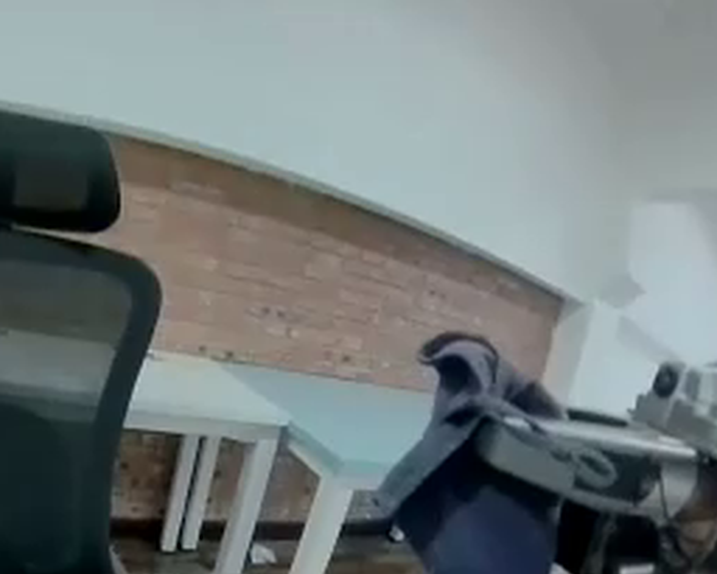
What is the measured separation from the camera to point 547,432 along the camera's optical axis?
0.623ft

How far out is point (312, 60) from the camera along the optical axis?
142.6 cm

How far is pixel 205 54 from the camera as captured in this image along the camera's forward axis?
120.3 cm

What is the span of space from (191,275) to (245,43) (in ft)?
2.551

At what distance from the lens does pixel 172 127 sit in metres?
1.155

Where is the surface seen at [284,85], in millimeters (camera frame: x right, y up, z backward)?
(-202, 665, -1367)

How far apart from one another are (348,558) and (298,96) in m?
1.828

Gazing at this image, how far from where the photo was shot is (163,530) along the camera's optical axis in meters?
1.234

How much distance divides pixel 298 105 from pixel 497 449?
141.2cm

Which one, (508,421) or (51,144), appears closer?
(508,421)

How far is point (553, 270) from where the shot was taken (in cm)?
235.0

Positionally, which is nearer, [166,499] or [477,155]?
[166,499]

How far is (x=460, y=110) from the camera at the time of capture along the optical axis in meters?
1.859

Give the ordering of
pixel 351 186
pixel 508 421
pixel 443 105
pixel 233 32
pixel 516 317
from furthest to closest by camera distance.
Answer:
1. pixel 516 317
2. pixel 443 105
3. pixel 351 186
4. pixel 233 32
5. pixel 508 421

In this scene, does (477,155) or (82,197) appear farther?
(477,155)

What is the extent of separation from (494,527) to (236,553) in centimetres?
92.0

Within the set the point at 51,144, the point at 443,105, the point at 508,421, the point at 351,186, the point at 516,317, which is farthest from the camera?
the point at 516,317

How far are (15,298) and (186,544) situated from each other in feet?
4.294

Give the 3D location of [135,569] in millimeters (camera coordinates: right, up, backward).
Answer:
(-673, -953, -1065)

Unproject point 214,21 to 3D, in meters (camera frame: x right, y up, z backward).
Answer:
(-0.376, 0.854, -1.213)

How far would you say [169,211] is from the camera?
1.265 m

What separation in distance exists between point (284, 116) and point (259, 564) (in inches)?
64.39

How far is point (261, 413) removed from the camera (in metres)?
0.881
